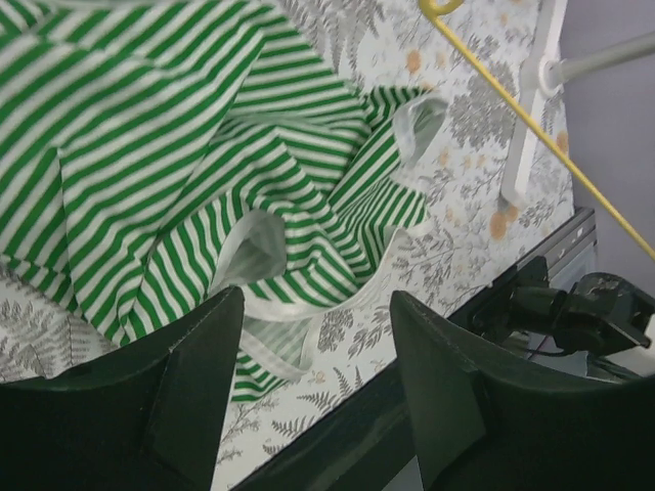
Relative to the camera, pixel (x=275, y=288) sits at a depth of 9.3 in.
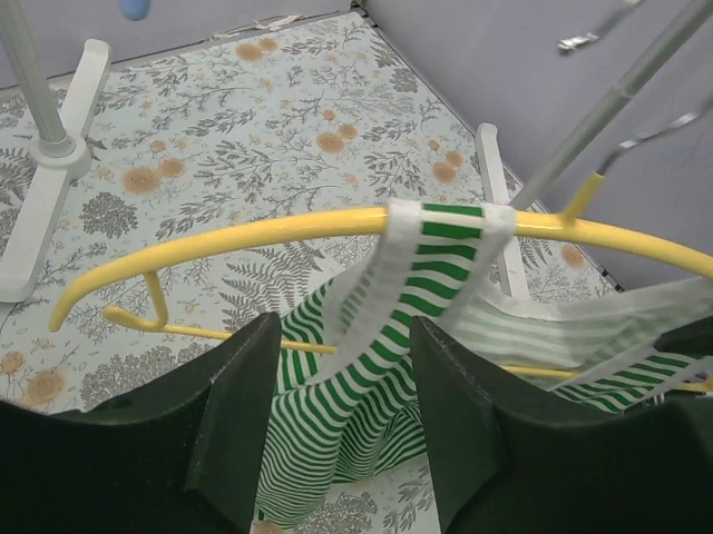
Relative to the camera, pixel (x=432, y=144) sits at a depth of 27.5 in.
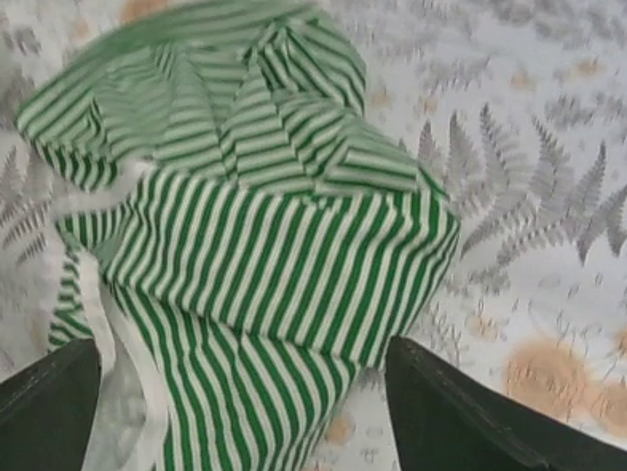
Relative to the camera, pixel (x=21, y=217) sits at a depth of 16.3 in.
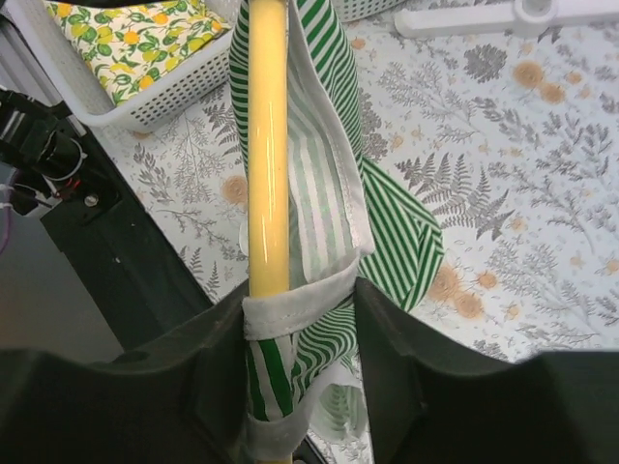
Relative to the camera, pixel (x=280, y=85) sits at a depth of 4.4 in.
